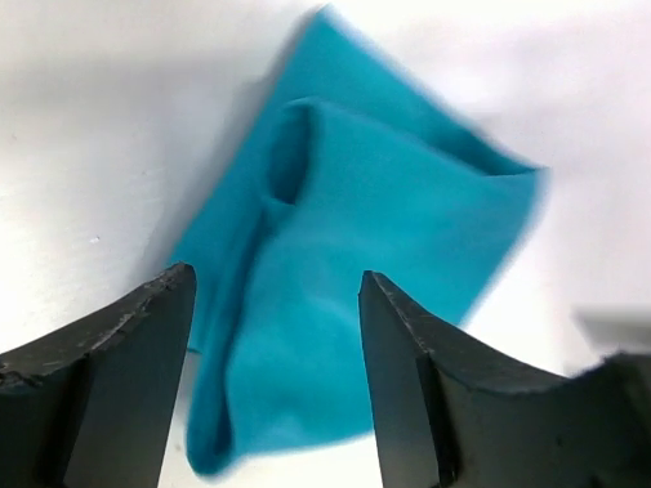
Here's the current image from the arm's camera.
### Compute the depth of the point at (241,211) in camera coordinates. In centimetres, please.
21.3 cm.

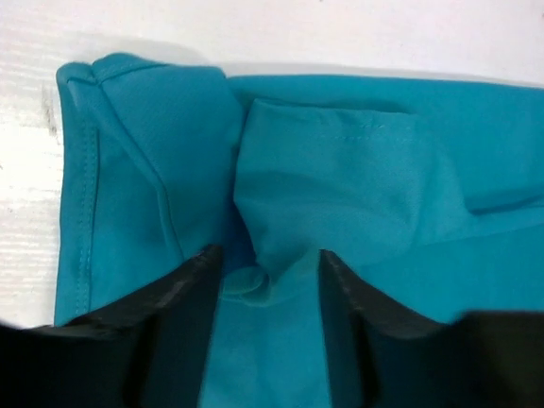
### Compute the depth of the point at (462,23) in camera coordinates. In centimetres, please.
23.2 cm.

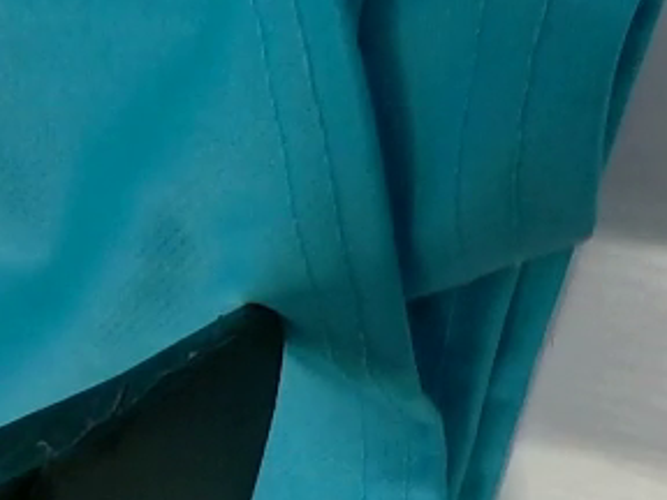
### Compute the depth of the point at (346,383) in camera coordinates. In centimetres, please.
15.5 cm.

